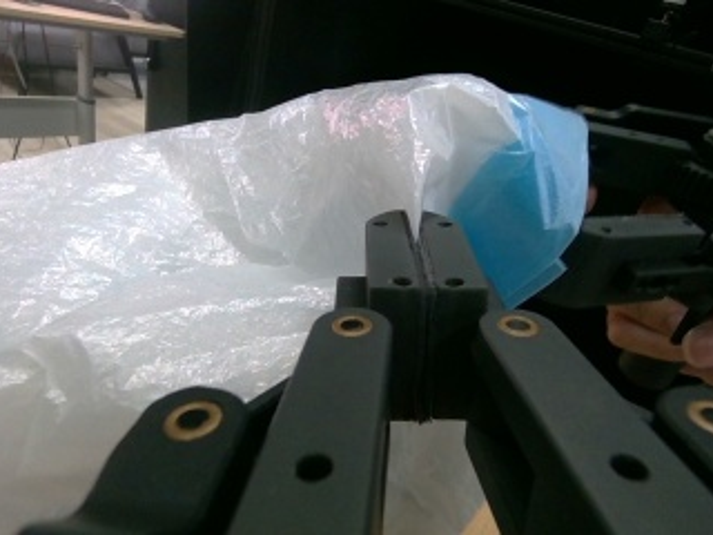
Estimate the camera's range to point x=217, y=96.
about 1733 millimetres
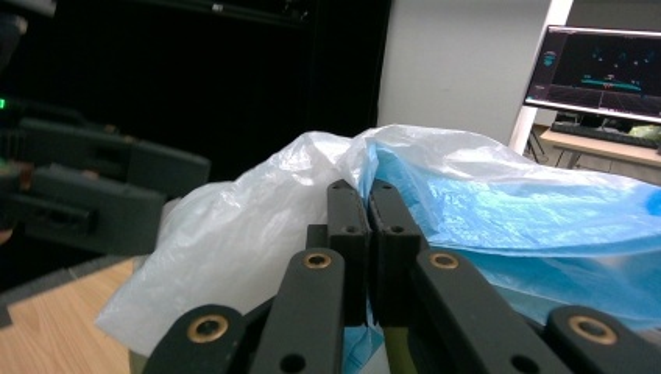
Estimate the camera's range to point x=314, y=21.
about 1476 millimetres
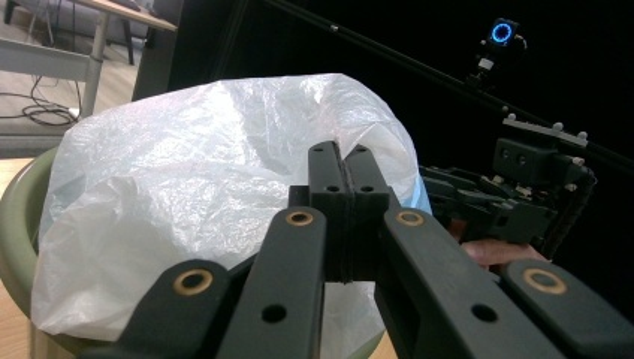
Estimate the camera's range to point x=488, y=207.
about 237 millimetres
